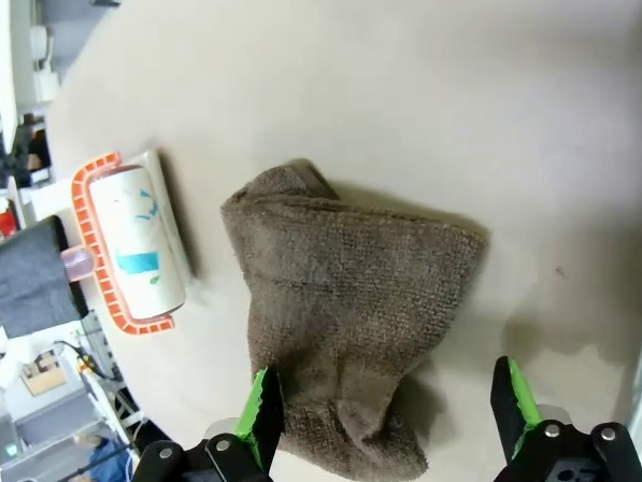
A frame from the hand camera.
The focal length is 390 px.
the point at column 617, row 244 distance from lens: 100 mm
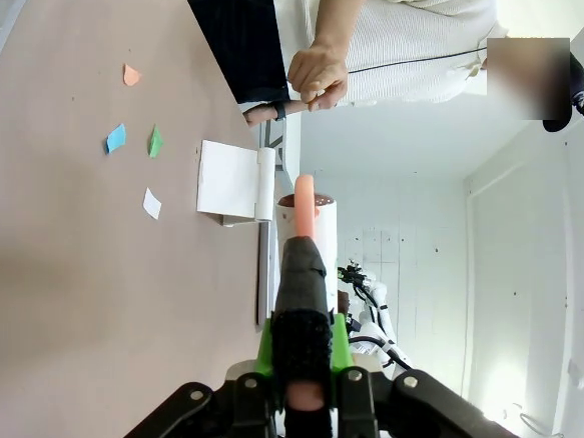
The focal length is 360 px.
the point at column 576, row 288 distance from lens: 2004 mm
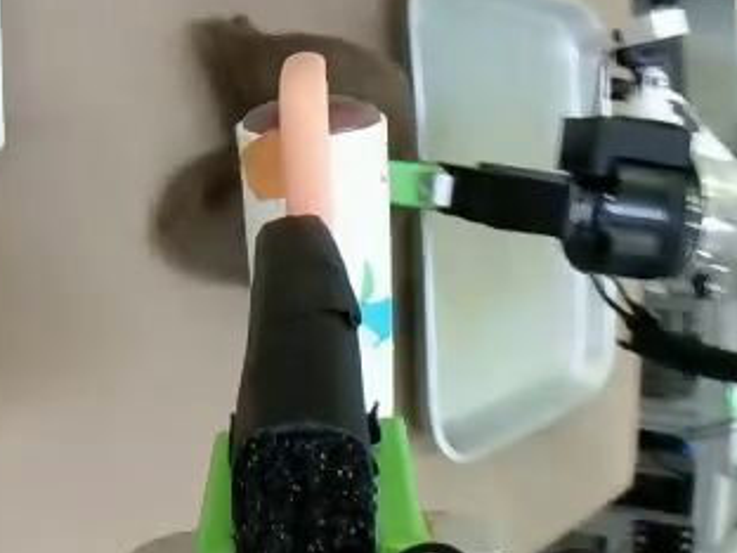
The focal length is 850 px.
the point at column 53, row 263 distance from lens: 388 mm
